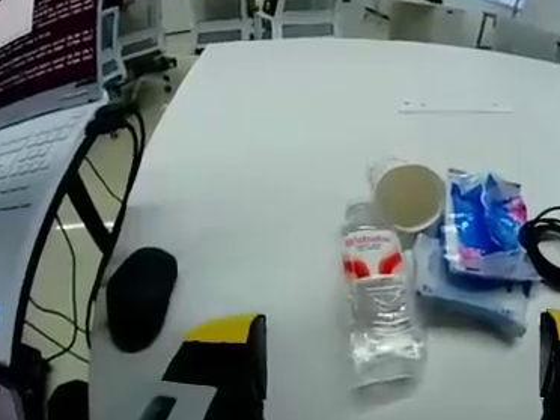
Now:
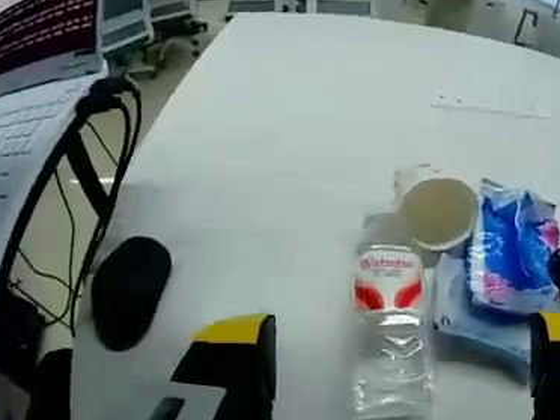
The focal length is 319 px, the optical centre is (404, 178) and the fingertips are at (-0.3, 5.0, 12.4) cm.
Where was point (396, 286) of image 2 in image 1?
[378, 256]
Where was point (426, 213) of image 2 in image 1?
[400, 201]
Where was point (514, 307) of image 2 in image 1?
[489, 273]
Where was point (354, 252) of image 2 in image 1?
[339, 237]
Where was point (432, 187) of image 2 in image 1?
[401, 174]
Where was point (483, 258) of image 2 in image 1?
[456, 233]
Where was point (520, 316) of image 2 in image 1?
[496, 282]
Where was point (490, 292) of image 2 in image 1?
[465, 261]
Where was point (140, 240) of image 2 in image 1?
[147, 250]
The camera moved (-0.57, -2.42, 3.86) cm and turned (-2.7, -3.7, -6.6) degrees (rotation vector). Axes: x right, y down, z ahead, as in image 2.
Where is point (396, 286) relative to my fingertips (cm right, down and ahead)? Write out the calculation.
In image 1: (378, 256)
Lens distortion: small
With the camera's turn undone = (378, 256) rotated by (2.7, 3.7, 6.6) degrees = (391, 238)
Parallax in y = 238 - 286 = -48 px
Pixels from centre = 238 - 178 = 60 px
Depth = (focal length * move down - pixels from centre * move ahead) / parallax = (319 * (-2.42) - 60 * 3.86) / (-48) = (-771.98 - 231.6) / (-48) = -1003.58 / (-48) = 20.9 cm
Right of the camera: about -0.5 cm
Down from the camera: about 7.3 cm
From the fingertips = (right, down, depth) - fingertips = (-0.5, 7.3, 20.9) - (-0.3, 5.0, 12.4) = (-0.2, 2.3, 8.5) cm
Between the fingers? no
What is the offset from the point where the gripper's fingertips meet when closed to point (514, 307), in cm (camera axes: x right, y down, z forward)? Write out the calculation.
In image 1: (489, 273)
Lens distortion: too large to triangulate
Depth by eye: about 23.5 cm
Right of the camera: about 9.0 cm
Down from the camera: about 10.6 cm
From the fingertips = (right, down, depth) - fingertips = (9.0, 10.6, 23.5) - (-0.3, 5.0, 12.4) = (9.3, 5.6, 11.1) cm
Between the fingers? no
